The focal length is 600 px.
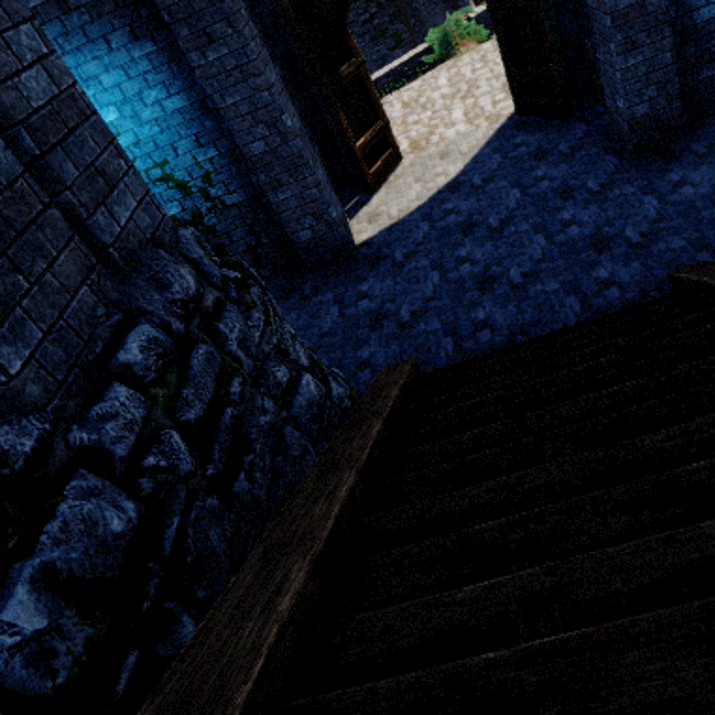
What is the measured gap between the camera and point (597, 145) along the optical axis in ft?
29.3

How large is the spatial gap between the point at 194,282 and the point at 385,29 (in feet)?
102

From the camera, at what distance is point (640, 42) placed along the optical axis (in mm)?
7260

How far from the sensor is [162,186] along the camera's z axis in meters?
8.99

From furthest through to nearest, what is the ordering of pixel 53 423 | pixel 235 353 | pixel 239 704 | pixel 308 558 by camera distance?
pixel 235 353 → pixel 53 423 → pixel 308 558 → pixel 239 704

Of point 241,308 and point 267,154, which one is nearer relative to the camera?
point 241,308

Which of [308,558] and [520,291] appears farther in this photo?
[520,291]

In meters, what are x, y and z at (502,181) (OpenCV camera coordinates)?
(2.36, -2.89, 9.33)

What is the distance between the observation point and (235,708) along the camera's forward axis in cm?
177

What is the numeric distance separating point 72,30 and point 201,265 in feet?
18.9

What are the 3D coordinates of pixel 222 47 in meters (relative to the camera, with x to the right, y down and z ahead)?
(-1.70, -3.98, 7.45)

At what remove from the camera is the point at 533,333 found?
6519 millimetres

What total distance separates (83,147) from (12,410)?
5.31 ft

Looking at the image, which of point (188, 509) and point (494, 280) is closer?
point (188, 509)

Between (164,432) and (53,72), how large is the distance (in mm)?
2144

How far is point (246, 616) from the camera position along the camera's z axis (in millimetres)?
2239

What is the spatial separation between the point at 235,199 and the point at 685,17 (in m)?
6.85

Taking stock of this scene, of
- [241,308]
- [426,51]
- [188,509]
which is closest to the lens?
[188,509]

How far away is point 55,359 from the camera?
281 cm

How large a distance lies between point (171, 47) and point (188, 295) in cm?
568

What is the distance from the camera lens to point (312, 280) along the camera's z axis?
371 inches

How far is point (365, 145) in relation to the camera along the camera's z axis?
10539mm

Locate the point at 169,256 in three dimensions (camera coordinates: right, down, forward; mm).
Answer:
(-1154, -657, 3814)
